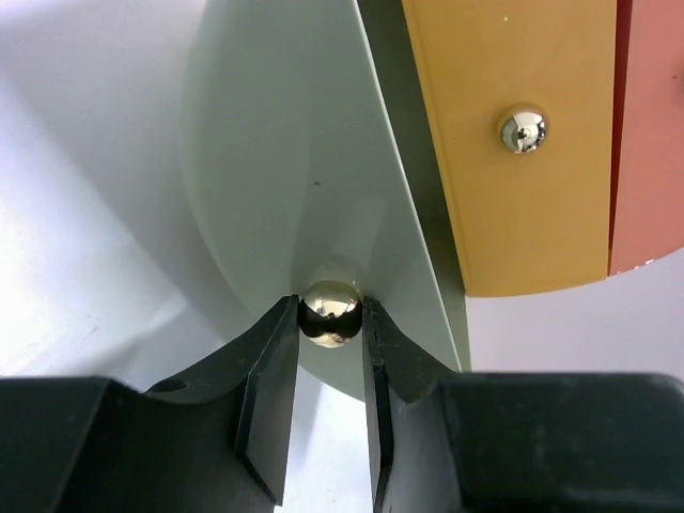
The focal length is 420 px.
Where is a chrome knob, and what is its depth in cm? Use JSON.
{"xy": [328, 315], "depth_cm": 13.4}
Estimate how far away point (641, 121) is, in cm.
19.0
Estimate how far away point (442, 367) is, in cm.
8.6
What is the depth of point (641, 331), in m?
0.59
